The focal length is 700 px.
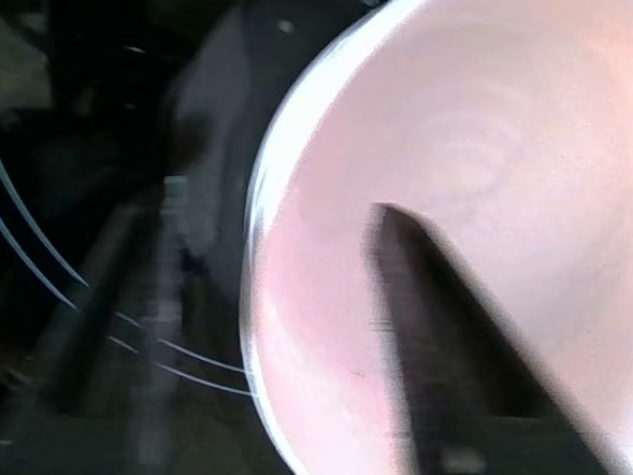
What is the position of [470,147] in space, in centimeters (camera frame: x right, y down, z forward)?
(3.5, -2.1, 17.1)

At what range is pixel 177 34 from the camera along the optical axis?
0.14m

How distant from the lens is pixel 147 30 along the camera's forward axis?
5.43 inches

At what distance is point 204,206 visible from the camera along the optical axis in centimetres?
15.4

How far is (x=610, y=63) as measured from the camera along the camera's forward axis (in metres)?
0.17

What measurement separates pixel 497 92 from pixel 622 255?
59 mm

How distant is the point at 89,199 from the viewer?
14.5 centimetres

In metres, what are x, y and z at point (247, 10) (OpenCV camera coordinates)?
(-0.014, -0.047, 0.143)

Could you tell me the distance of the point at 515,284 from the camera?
187mm

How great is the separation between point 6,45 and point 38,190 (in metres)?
0.03

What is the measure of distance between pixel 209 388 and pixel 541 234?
92 millimetres

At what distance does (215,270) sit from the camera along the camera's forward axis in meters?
0.16

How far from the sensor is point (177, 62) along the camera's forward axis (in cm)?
14.2

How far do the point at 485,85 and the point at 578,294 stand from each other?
0.06 m

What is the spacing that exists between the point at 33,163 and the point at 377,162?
0.252 feet

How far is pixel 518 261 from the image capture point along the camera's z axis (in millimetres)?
185

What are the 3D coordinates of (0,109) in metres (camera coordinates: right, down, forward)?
(-0.064, -0.026, 0.134)

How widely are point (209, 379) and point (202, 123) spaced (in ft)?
0.21
